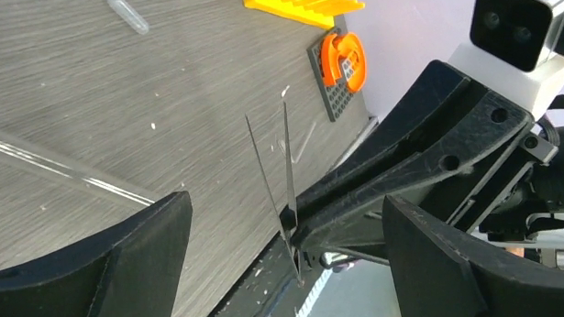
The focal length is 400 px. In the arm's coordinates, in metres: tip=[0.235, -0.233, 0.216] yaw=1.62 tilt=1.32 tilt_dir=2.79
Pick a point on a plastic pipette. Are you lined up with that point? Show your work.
Plastic pipette: pixel (120, 6)
Where the gripper would land, going straight down: (21, 216)
Error right in the picture ≈ 0.045 m
Error up in the picture ≈ 0.173 m
Picture right, in the arm's axes = (cos(yaw), sin(yaw)) = (cos(1.62), sin(1.62)) = (-0.049, 0.999)
Picture up, in the arm's axes = (-sin(yaw), cos(yaw)) = (-0.999, -0.049)
Move = error right × picture right + error up × picture up = 0.045 × (-0.049, 0.999) + 0.173 × (-0.999, -0.049) = (-0.175, 0.036) m
New position = tip + move = (0.235, -0.233) + (-0.175, 0.036) = (0.060, -0.197) m
Distance to move = √((-0.175)² + 0.036²) = 0.179 m
Lined up (within 0.02 m)? 0.179 ≥ 0.02, so no
